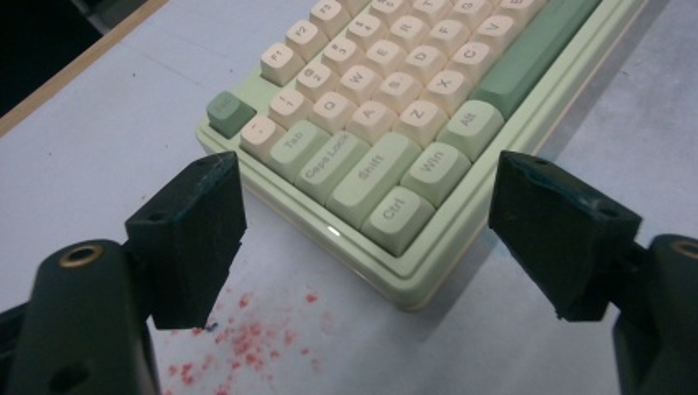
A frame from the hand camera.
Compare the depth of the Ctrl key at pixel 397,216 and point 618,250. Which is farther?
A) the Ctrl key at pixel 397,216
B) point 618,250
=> A) the Ctrl key at pixel 397,216
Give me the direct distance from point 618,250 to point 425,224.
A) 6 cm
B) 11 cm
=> A) 6 cm
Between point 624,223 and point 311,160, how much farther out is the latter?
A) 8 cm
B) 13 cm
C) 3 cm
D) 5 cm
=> A) 8 cm
